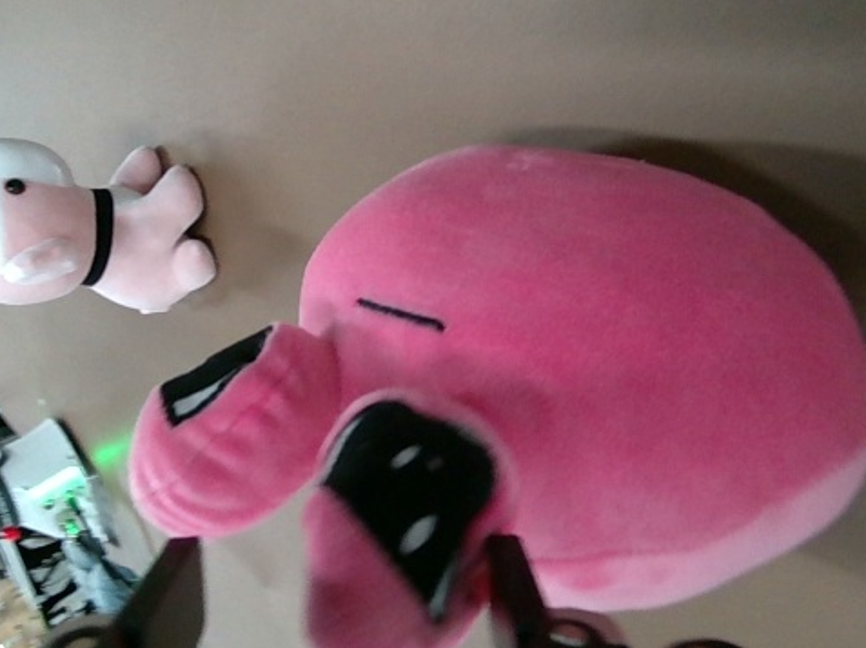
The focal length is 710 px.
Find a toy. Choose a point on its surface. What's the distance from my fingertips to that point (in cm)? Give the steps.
Where the fingertips would meet: at (343, 563), depth ≈ 16.4 cm
Toy: at (585, 396), depth ≈ 16.1 cm
Ahead = object depth − fingertip depth = 16.1 − 16.4 = -0.3 cm
Right of the fingertips ≈ 5.6 cm
Down from the fingertips ≈ -3.9 cm
Straight-line distance = √(ahead² + right² + down²) = √((-0.3)² + 5.6² + (-3.9)²) = 6.8 cm
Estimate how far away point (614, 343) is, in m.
0.163
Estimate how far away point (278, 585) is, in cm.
70.7
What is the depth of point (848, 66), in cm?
20.4
